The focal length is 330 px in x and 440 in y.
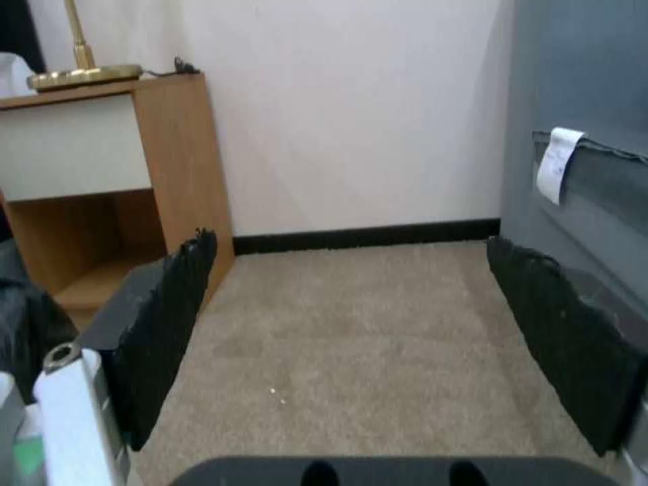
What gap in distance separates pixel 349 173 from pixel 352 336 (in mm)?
397

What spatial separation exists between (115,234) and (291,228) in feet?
1.84

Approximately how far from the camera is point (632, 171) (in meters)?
0.41

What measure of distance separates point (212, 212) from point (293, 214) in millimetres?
242

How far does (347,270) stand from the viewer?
928 millimetres

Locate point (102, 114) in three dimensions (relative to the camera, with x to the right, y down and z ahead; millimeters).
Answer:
(-445, -194, 655)

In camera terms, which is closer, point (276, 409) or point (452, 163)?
point (276, 409)

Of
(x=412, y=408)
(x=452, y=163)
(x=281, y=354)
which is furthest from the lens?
(x=452, y=163)

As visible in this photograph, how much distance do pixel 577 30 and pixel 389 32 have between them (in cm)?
40.3

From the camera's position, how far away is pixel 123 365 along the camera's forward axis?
7.1 cm

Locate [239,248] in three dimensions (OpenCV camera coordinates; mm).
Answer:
(-276, 13, 1067)

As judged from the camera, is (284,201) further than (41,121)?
Yes

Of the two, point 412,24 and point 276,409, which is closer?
point 276,409

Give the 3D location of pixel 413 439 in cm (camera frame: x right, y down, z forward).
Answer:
(14.1, 23.3, 51.7)

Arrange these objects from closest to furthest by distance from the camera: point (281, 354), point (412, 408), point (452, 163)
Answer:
point (412, 408)
point (281, 354)
point (452, 163)

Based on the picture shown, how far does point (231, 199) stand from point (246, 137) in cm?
15.8

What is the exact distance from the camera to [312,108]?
93.1 cm

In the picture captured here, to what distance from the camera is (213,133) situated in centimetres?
95.6

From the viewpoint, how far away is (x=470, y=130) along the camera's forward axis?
894mm

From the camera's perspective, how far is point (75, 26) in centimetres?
75.2

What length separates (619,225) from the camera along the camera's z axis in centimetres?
42.8

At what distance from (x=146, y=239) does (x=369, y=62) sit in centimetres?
80.7

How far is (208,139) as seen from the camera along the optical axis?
929mm
